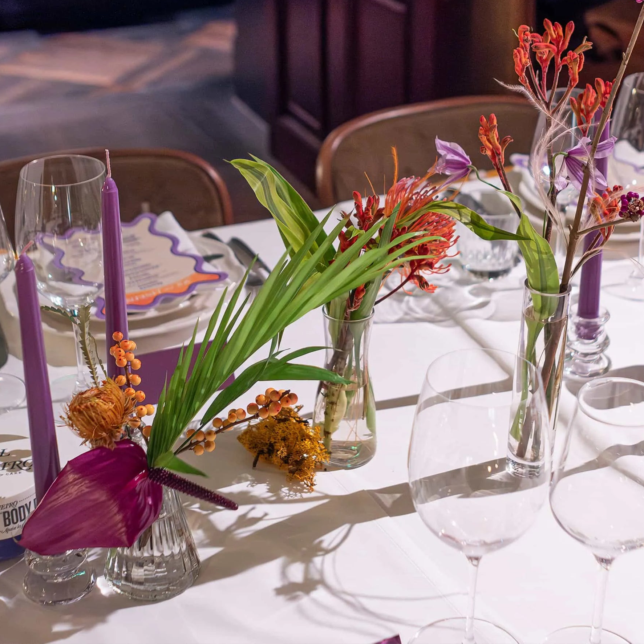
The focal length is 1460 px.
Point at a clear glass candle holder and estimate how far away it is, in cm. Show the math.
Position in the image: (587, 345)
Edges: (586, 377), (599, 308)
Size in the image = sqrt((599 - 586)^2 + (377 - 308)^2) = 70 px
True size ≈ 7.2 cm
Distance = focal length * true size / size in the image = 1460 * 7.2 / 70 = 150.2 cm
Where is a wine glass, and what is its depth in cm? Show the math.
Position in the image: (66, 247)
Edges: (57, 157), (80, 389)
Size in the image = sqrt((80 - 57)^2 + (389 - 157)^2) = 233 px
True size ≈ 21.5 cm
Distance = focal length * true size / size in the image = 1460 * 21.5 / 233 = 134.7 cm
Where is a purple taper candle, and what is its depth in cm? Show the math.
Position in the image: (37, 380)
Edges: (23, 254), (39, 500)
Size in the image = sqrt((39 - 23)^2 + (500 - 254)^2) = 247 px
True size ≈ 19.2 cm
Distance = focal length * true size / size in the image = 1460 * 19.2 / 247 = 113.5 cm
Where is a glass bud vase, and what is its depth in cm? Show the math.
Position in the image: (348, 399)
Edges: (345, 468), (347, 320)
Size in the image = sqrt((347 - 345)^2 + (468 - 320)^2) = 148 px
True size ≈ 13.1 cm
Distance = focal length * true size / size in the image = 1460 * 13.1 / 148 = 129.2 cm
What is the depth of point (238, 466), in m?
1.32
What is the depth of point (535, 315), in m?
1.25
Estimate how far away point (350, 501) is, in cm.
128.0
